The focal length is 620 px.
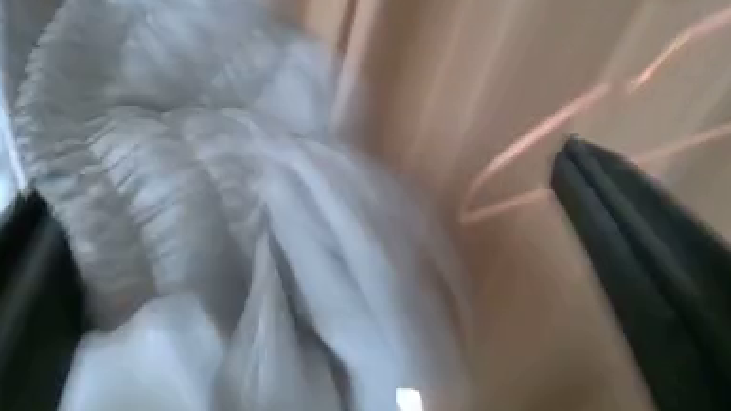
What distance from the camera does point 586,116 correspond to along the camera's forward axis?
690 mm

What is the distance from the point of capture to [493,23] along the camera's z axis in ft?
2.23

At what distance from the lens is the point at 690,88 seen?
2.032 feet

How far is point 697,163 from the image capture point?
65.8cm

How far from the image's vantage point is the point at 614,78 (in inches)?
25.59

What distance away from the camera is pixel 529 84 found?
0.70 meters

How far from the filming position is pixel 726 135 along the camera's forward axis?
2.056 feet

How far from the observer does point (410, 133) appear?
839 millimetres

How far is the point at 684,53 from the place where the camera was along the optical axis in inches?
23.79
